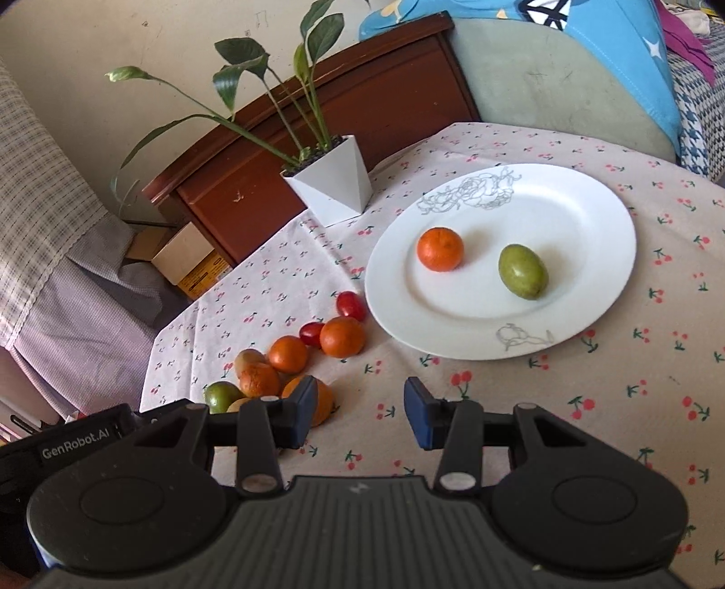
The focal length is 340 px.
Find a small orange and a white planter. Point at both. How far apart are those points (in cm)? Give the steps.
Small orange: at (439, 250), depth ≈ 23.0 cm
White planter: at (333, 187), depth ≈ 36.0 cm
Offset in the image plane ≈ 12.5 cm
Depth offset = 36.0 - 23.0 = 13.0 cm
Distance = sqrt(offset in the image plane^2 + depth offset^2) = sqrt(12.5^2 + 13.0^2) = 18.0 cm
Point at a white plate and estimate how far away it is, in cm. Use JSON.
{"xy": [461, 313], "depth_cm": 20.5}
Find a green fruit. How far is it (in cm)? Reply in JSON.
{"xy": [522, 271], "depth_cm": 17.6}
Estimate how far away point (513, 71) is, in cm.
32.9
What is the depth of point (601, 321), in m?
0.154
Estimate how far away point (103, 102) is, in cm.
53.5
